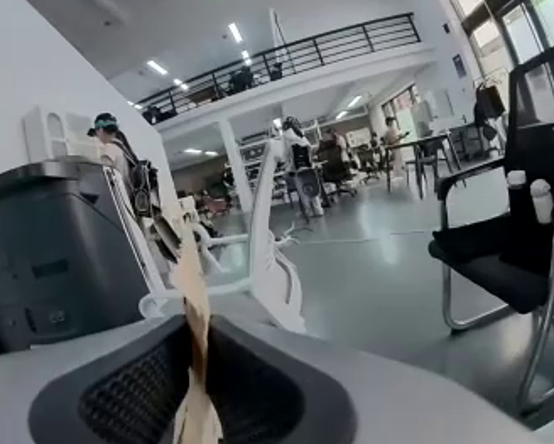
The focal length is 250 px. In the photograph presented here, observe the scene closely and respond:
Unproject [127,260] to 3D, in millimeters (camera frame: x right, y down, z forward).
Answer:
(-533, 154, 824)

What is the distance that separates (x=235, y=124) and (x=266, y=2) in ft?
9.893

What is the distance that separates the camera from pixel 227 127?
5.118 meters

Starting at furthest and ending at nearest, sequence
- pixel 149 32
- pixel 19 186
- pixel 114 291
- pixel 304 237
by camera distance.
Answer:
pixel 149 32 > pixel 304 237 > pixel 114 291 > pixel 19 186

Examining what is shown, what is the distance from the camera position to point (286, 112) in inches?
221.79

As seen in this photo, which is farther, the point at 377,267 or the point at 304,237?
the point at 304,237

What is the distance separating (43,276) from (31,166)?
0.336 m

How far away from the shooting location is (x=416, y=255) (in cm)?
185.9

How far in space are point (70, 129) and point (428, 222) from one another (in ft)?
11.285

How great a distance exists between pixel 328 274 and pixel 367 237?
78.5 cm

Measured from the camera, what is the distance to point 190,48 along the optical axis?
5080 millimetres

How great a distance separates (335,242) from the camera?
2.632 metres

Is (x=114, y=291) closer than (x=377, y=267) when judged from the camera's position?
Yes

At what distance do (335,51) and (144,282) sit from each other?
5.860m

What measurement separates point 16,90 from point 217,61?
17.490 feet

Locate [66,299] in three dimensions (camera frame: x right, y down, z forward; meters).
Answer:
(-0.598, 0.251, 0.579)

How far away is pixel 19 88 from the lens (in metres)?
1.297

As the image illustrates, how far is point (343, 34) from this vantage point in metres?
4.835

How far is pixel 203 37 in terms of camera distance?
5050mm

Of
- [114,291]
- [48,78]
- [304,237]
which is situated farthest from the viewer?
[304,237]

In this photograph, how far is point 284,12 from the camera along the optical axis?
4.914 metres

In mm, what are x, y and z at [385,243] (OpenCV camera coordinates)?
(941, 194, 2260)

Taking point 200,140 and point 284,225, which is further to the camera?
point 200,140
